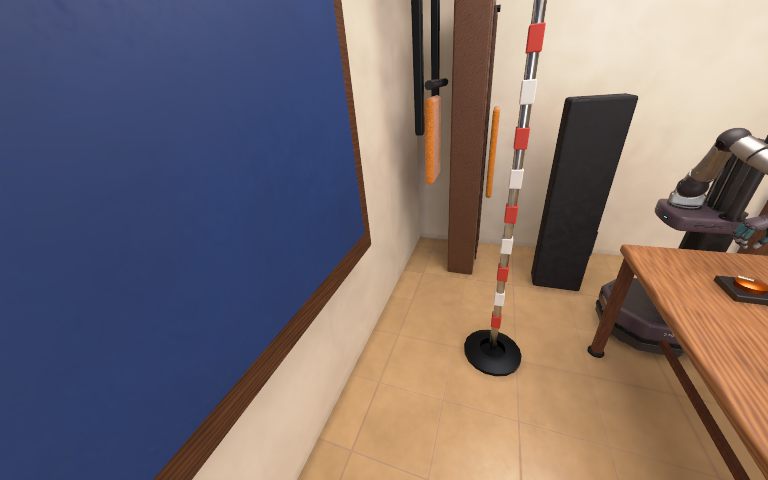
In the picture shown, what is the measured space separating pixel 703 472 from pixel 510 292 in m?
1.335

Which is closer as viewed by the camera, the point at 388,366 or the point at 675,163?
the point at 388,366

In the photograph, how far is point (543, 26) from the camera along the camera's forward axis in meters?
1.041

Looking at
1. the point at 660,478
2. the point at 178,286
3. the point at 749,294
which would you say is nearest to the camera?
the point at 178,286

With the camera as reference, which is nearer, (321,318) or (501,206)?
(321,318)

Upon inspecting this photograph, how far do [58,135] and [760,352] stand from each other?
183.5 centimetres

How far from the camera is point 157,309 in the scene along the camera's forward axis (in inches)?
22.75

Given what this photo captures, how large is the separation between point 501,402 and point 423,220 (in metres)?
2.026

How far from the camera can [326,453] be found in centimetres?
147.3

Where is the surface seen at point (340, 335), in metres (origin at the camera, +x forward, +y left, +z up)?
(1.678, 0.255, -0.559)

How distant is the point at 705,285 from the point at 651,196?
1634 millimetres

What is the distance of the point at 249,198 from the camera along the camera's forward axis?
2.529 feet

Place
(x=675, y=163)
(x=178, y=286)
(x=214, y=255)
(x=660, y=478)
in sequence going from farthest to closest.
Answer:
(x=675, y=163), (x=660, y=478), (x=214, y=255), (x=178, y=286)

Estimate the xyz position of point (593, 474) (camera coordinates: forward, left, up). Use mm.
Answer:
(1305, -954, -1067)

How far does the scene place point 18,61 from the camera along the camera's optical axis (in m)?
0.383

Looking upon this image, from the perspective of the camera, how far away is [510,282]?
2.533 metres

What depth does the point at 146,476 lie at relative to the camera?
0.589 meters

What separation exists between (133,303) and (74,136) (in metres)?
0.294

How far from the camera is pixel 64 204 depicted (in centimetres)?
43.8

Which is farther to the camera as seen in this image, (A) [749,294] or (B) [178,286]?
(A) [749,294]

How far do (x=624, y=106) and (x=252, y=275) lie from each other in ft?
7.194

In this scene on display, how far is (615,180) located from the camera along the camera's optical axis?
8.088 ft

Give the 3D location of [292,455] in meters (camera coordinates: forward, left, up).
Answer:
(1.330, 0.424, -1.000)
